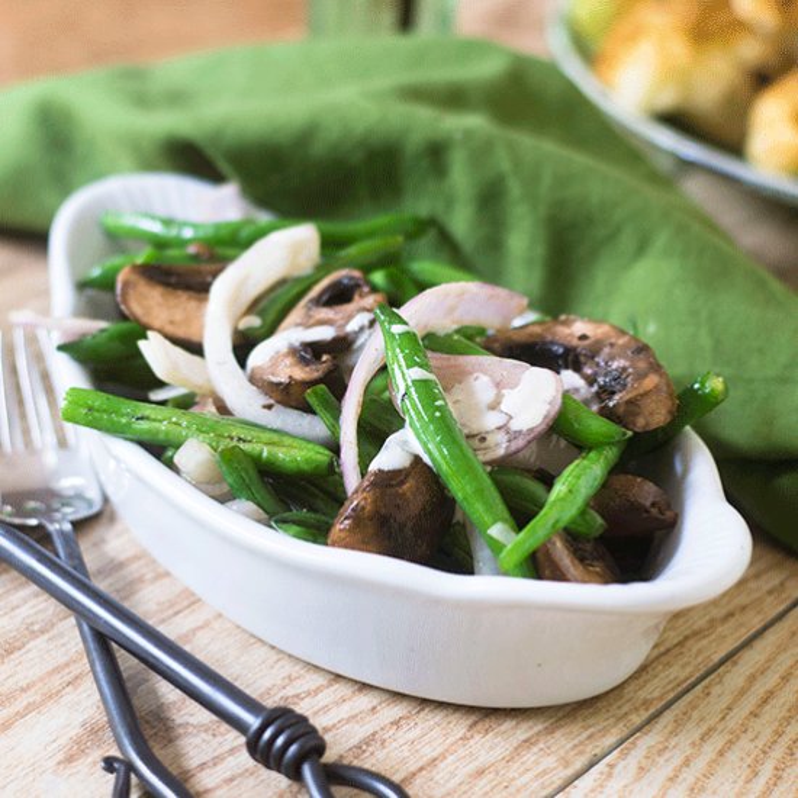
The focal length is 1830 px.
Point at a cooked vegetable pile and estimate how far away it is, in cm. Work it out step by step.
Position in the image: (379, 399)
Edges: (83, 283), (663, 492)
Apparent size = sqrt((663 - 83)^2 + (492 - 283)^2) = 617 px
True size: about 14.2 cm
Depth = focal length * true size / apparent size = 1830 * 14.2 / 617 = 42.1 cm
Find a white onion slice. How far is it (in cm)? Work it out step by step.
Position in the image: (235, 303)
Edges: (253, 420), (261, 240)
Apparent size = sqrt((261 - 253)^2 + (420 - 240)^2) = 180 px
True size: about 4.6 cm
Depth = focal length * true size / apparent size = 1830 * 4.6 / 180 = 46.8 cm
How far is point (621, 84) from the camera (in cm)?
59.8
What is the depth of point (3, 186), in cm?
57.9
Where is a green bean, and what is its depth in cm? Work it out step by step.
Position in the image: (253, 229)
Edges: (105, 227), (430, 227)
Apparent size = 430 - 105 = 325 px
True size: about 9.3 cm
Depth = focal length * true size / apparent size = 1830 * 9.3 / 325 = 52.4 cm
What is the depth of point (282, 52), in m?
0.64
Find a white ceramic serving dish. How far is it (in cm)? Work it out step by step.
Position in the image: (392, 592)
Edges: (61, 383), (636, 668)
Apparent size = sqrt((636 - 61)^2 + (668 - 383)^2) = 642 px
True size: about 13.7 cm
Depth = focal length * true size / apparent size = 1830 * 13.7 / 642 = 39.1 cm
